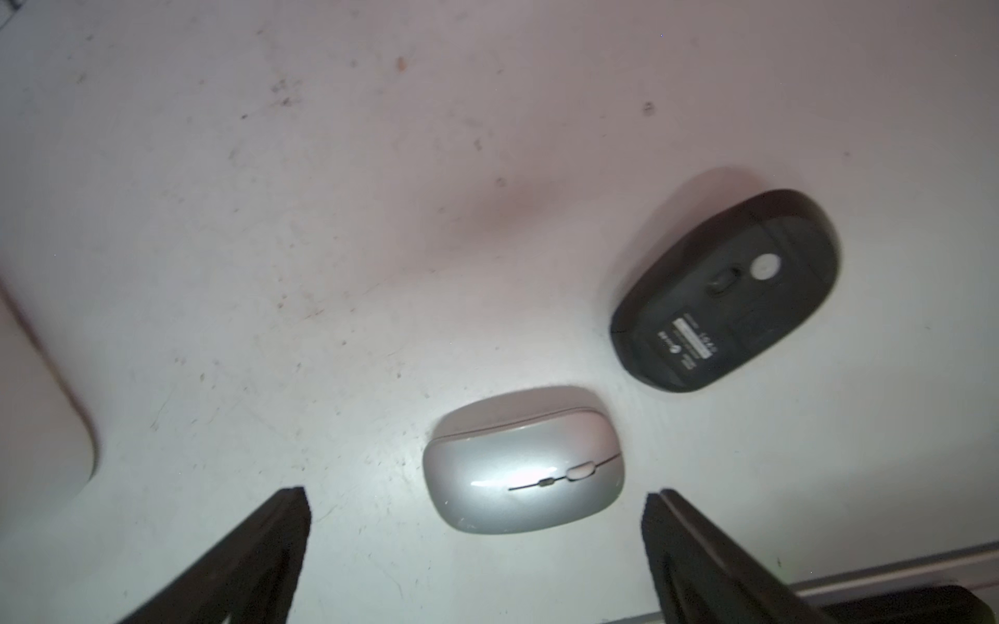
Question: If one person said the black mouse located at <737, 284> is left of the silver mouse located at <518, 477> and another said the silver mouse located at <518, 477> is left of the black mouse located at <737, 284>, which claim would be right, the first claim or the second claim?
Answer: the second claim

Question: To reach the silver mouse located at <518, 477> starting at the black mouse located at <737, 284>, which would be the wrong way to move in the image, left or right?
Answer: right

